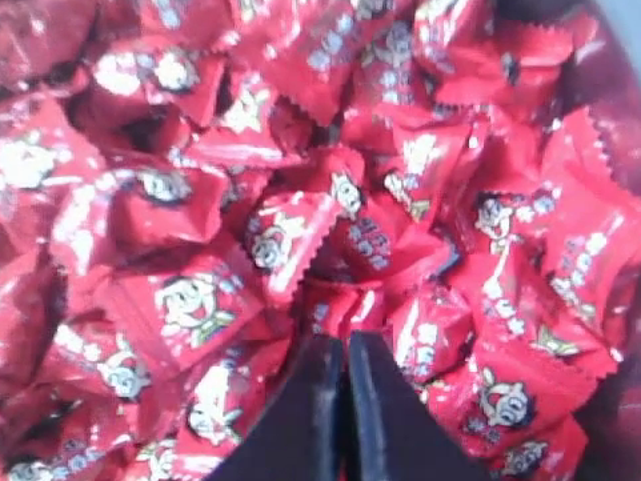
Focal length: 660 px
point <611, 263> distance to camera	5.3 inches
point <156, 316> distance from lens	5.8 inches
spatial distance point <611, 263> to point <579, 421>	1.8 inches
